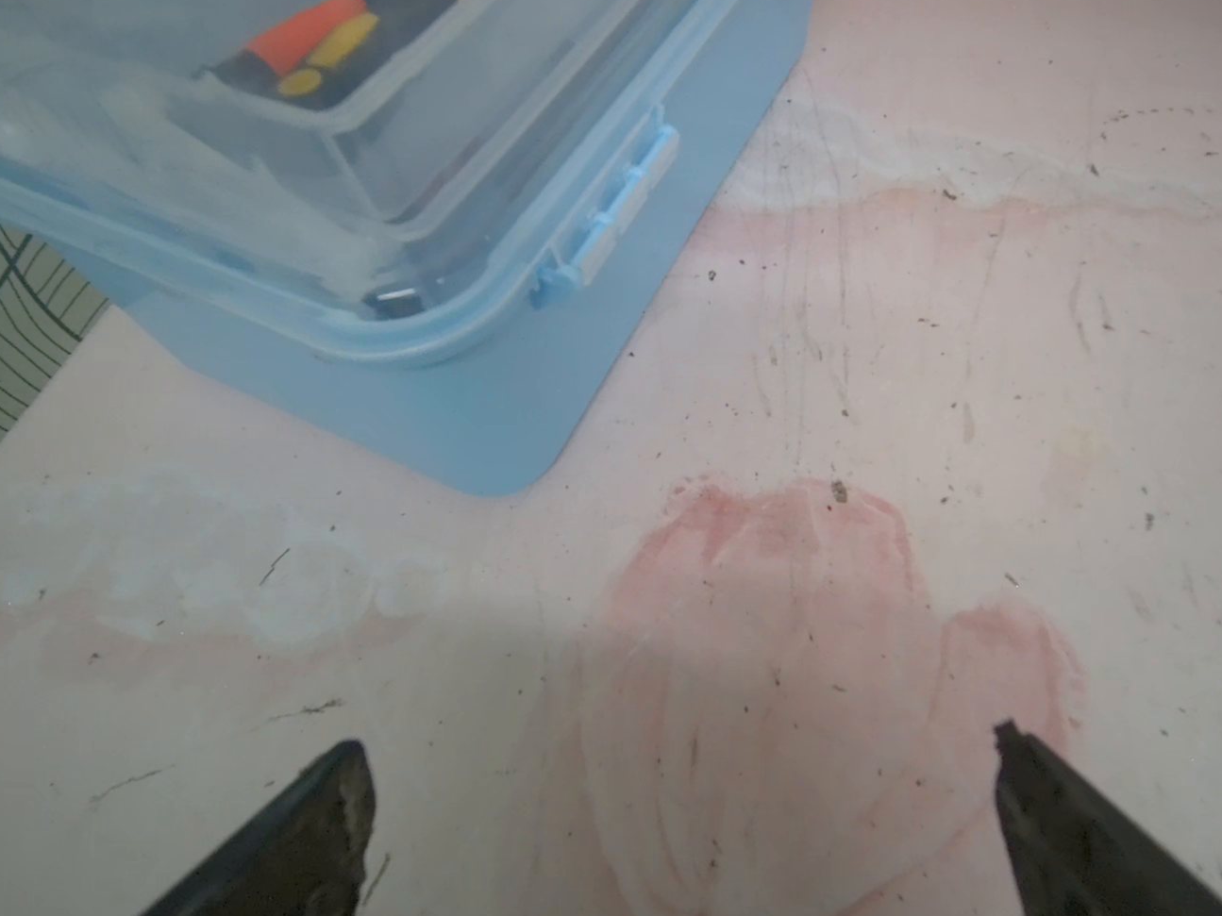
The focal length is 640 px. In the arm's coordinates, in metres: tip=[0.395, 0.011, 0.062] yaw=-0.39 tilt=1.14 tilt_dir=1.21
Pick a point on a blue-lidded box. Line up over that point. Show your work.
Blue-lidded box: at (368, 114)
Going straight down, the gripper lands at: (698, 823)
Gap right in the image ~ -0.051 m
Gap up in the image ~ 0.084 m
Image right, in the arm's axes = (cos(yaw), sin(yaw)) = (cos(-0.39), sin(-0.39)) = (0.925, -0.380)
Image up, in the arm's axes = (-sin(yaw), cos(yaw)) = (0.380, 0.925)
Move = gap right * image right + gap up * image up = -0.051 * (0.925, -0.380) + 0.084 * (0.380, 0.925) = (-0.015, 0.097) m
Target = tip + move = (0.395, 0.011) + (-0.015, 0.097) = (0.380, 0.108) m
Distance to move = sqrt((-0.015)**2 + 0.097**2) = 0.098 m
Lined up already (within 0.02 m)? 0.098 >= 0.02, so no
